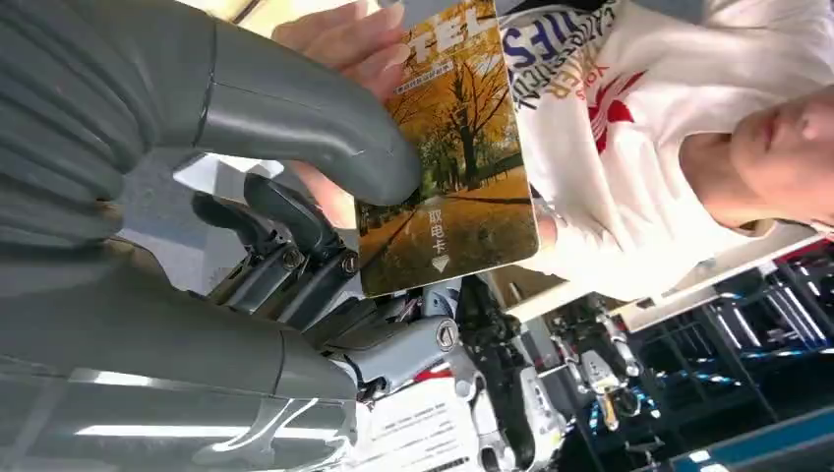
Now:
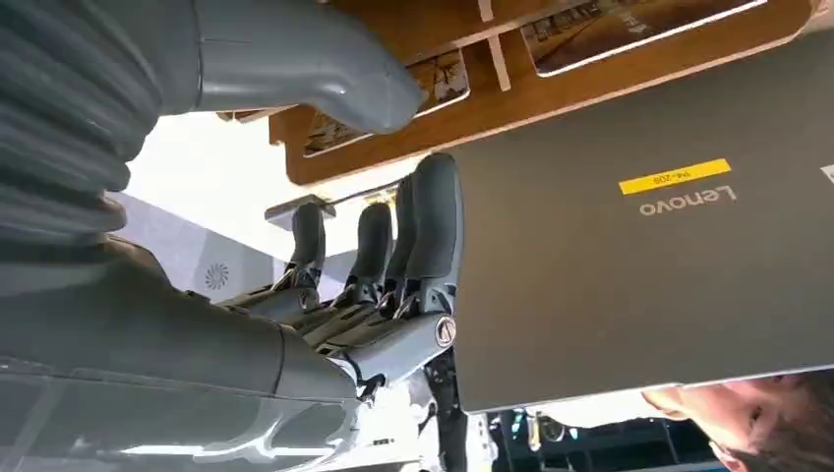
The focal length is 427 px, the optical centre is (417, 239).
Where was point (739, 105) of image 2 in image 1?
out of view
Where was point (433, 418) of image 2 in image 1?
[483, 392]
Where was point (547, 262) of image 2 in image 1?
out of view
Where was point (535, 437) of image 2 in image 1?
[610, 415]
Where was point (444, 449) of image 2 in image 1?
[503, 425]
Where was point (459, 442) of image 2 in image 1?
[518, 413]
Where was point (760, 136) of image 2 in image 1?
out of view
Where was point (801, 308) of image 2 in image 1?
out of view
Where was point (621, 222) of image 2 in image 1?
out of view
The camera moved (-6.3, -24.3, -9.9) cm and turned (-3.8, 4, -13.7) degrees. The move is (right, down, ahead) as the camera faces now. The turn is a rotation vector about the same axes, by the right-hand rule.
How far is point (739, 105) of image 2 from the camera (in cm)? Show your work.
Match in image 1: out of view, so can't triangulate
Depth by eye ≈ 33.4 cm
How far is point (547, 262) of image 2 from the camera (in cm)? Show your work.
Match in image 1: out of view, so can't triangulate
Depth by eye ≈ 31.3 cm
